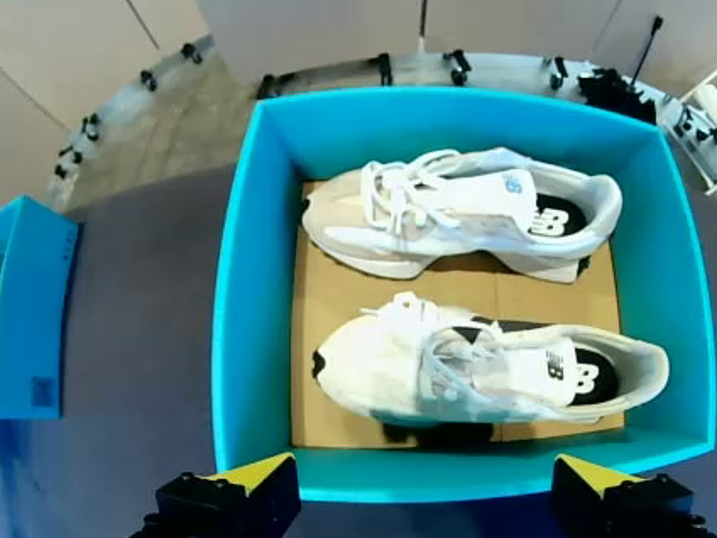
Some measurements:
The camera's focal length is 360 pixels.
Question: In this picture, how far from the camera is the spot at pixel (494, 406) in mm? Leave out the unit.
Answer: 217

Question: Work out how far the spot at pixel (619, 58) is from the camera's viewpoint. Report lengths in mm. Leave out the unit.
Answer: 1174

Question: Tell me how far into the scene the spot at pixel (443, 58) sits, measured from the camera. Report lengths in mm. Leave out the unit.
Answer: 1482

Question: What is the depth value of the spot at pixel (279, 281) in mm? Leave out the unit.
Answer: 328

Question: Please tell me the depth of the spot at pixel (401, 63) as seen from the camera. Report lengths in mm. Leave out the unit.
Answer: 1489

